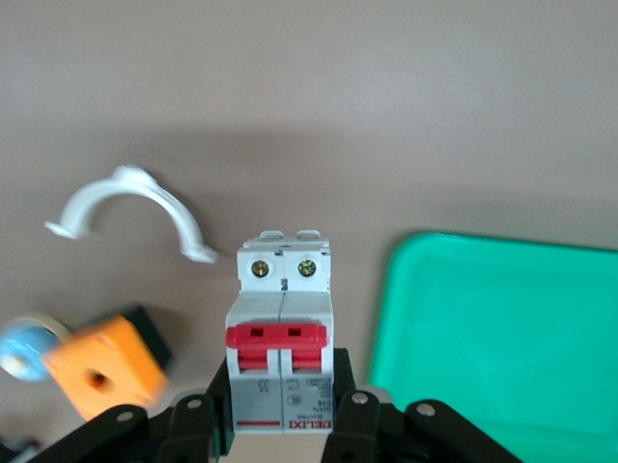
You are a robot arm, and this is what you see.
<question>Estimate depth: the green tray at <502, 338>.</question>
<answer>roughly 38.5 centimetres</answer>
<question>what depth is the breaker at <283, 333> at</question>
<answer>roughly 12.8 centimetres</answer>
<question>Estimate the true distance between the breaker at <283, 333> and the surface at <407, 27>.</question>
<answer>roughly 28.0 centimetres</answer>
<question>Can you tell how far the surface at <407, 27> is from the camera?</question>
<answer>roughly 30.2 centimetres</answer>
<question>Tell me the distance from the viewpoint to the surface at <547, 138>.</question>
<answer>roughly 32.4 centimetres</answer>
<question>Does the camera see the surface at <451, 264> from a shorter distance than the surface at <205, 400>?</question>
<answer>no</answer>
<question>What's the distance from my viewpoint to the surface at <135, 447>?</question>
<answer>roughly 10.3 centimetres</answer>
